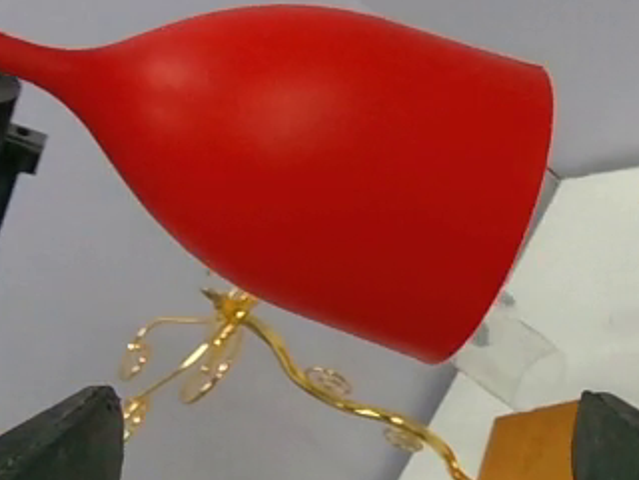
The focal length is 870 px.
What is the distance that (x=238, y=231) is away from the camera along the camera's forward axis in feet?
0.689

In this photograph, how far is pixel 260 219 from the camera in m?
0.206

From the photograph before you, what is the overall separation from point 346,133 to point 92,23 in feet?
2.233

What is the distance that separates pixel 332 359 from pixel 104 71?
709 mm

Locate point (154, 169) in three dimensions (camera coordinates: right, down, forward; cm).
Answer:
(-4.0, -1.7, 21.4)

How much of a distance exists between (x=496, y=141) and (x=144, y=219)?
0.662m

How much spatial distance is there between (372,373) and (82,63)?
0.734m

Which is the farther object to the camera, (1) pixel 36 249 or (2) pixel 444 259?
(1) pixel 36 249

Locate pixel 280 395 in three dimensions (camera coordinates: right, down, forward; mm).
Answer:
(-38, 158, 878)

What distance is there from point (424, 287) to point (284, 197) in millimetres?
39

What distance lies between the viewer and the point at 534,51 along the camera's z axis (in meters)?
0.846

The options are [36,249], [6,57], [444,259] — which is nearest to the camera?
[444,259]

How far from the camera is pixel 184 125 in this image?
0.207m

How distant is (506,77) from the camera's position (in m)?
0.209

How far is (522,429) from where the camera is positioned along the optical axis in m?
0.762

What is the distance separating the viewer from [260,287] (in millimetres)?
223

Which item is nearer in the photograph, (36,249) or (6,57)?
(6,57)

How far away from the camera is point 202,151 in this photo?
0.676ft

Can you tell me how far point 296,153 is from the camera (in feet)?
0.655

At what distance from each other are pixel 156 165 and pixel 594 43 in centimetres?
66.3

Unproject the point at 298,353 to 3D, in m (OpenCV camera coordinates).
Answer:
(-0.020, 0.117, 0.889)

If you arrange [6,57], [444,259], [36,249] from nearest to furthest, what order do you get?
1. [444,259]
2. [6,57]
3. [36,249]
